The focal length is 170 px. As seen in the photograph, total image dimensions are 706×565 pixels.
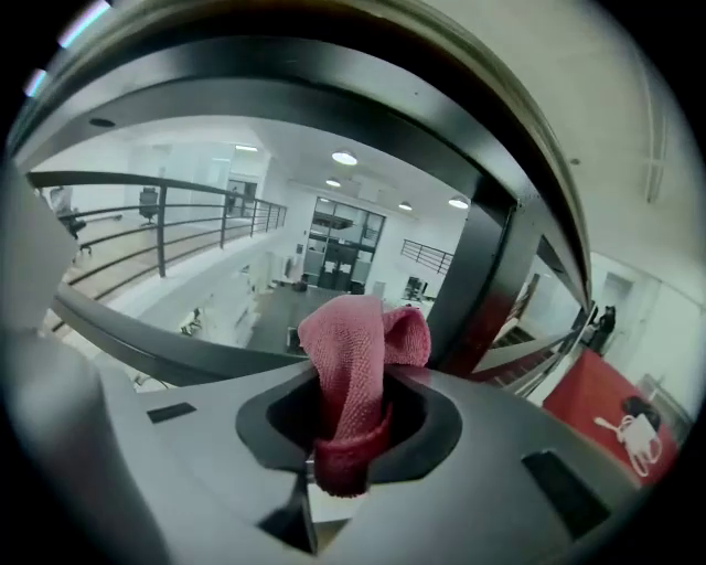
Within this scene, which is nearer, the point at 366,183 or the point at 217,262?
the point at 217,262

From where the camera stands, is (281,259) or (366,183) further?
(281,259)

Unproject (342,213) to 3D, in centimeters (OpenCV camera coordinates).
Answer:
(-56.3, -345.0, 824.8)

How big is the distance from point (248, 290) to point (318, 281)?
5217 millimetres

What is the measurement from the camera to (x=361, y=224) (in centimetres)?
863.4

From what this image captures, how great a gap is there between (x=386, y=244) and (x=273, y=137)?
7.299m

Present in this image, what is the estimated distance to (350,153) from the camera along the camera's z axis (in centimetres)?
297.0

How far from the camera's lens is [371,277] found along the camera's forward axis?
9.531 m

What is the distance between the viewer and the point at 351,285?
976.3cm

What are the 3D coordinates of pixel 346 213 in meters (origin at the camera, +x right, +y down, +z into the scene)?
(-0.337, -3.469, 8.298)

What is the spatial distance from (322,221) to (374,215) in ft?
9.100

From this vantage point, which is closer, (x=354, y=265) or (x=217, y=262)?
(x=217, y=262)

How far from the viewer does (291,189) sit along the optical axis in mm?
6983

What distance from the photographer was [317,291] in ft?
29.134

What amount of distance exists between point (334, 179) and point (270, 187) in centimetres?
243.2

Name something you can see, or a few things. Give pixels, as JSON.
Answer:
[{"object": "folded cloth", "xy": [353, 365]}, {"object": "handrail", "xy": [162, 232]}]

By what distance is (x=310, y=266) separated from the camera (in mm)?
8877

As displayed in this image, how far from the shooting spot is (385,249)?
9.105 m
